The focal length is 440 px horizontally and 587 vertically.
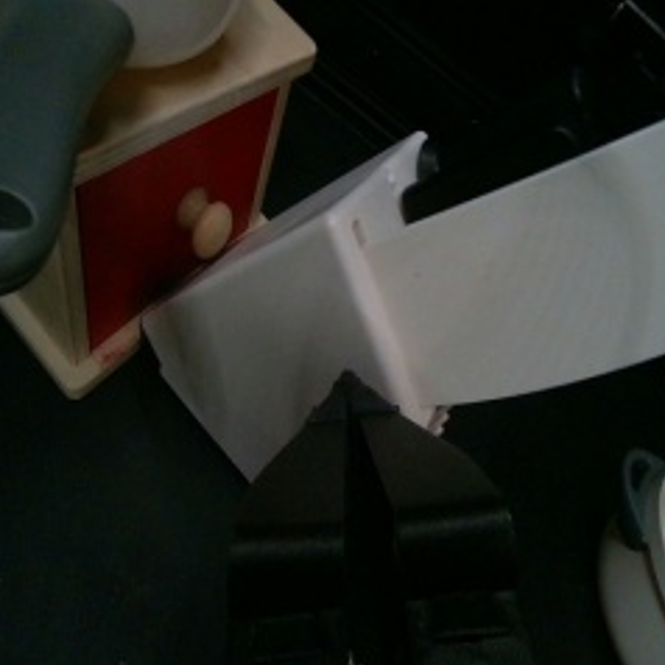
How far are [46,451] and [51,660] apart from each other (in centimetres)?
6.6

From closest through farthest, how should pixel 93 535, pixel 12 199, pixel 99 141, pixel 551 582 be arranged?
pixel 12 199
pixel 99 141
pixel 93 535
pixel 551 582

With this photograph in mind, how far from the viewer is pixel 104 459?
20.6 centimetres

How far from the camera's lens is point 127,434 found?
215 millimetres

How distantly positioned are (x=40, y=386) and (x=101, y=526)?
61mm

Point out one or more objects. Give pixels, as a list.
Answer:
- cleaver (512, 241)
- knob (213, 230)

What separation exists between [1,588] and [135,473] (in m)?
0.057

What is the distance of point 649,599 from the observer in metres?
0.229

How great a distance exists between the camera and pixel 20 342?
21.7 centimetres

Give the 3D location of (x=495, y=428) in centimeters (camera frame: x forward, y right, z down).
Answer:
(30.0, 11.3, 5.0)

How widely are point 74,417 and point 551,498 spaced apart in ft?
0.946

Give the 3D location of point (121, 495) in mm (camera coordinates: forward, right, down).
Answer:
(202, -97, 57)

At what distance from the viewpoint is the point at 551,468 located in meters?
0.303

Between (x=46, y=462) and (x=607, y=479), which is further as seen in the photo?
(x=607, y=479)

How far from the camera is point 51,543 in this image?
0.608ft

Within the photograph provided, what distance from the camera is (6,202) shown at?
8.1 cm

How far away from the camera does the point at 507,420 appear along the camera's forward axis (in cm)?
30.7

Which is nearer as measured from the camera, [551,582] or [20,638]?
[20,638]
